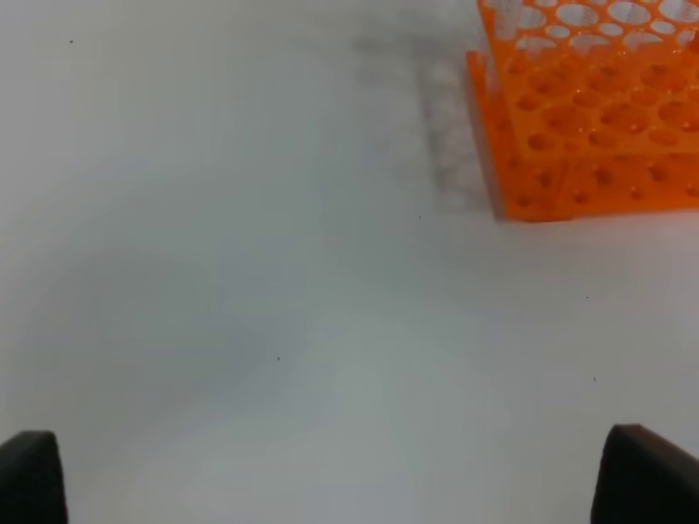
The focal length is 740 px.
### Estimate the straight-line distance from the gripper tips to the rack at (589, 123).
approximately 39.1 centimeters

